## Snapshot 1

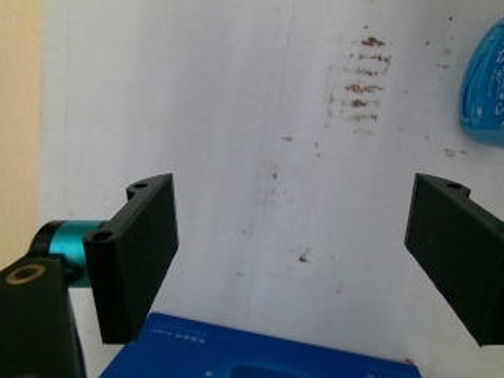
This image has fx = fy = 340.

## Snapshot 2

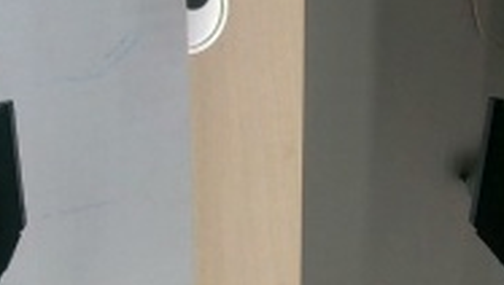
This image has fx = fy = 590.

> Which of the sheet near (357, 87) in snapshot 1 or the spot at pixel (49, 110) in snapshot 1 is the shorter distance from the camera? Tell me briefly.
The sheet near (357, 87) in snapshot 1 is the nearer one.
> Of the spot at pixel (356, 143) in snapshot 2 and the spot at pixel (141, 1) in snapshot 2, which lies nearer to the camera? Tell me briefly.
The nearer one is the spot at pixel (141, 1) in snapshot 2.
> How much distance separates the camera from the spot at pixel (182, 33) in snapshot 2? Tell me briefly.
Roughly 0.32 meters.
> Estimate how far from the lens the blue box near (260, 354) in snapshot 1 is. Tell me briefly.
Close to 0.29 meters.
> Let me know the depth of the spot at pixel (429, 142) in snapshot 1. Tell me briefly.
Maybe 0.26 meters.
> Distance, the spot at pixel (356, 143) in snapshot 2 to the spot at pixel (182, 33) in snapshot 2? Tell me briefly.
I get 1.06 meters.
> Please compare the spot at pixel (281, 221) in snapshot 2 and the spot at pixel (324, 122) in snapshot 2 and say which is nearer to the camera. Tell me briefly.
The spot at pixel (281, 221) in snapshot 2, I think.
